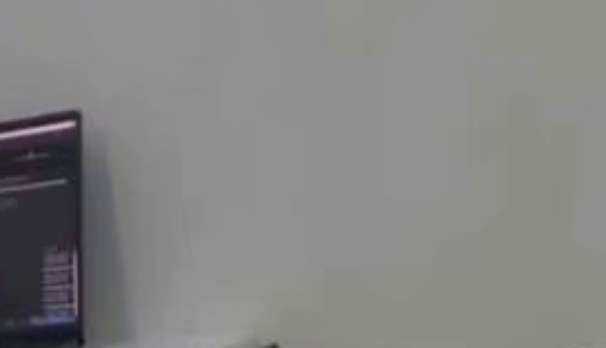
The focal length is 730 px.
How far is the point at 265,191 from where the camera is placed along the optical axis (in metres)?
0.782

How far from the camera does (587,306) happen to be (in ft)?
2.164

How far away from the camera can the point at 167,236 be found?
0.825 meters

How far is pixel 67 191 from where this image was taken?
2.696 feet

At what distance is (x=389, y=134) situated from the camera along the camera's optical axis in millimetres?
733

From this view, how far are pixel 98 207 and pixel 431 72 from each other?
0.406 m

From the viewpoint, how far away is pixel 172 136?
0.824m

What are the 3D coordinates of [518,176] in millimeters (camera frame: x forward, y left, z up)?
(685, -208, -2)

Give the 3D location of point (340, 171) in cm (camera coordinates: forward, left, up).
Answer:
(75.2, -4.1, 0.2)

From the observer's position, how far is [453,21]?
711 mm

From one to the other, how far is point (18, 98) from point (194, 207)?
258 millimetres

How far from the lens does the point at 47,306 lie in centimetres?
81.6

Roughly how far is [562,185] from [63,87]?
0.566 meters

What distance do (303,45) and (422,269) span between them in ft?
0.860

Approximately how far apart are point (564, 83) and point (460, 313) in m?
0.245

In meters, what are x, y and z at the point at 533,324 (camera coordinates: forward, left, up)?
(0.678, -0.222, -0.145)

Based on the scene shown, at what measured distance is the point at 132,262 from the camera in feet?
2.758

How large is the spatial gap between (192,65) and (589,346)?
0.504 m
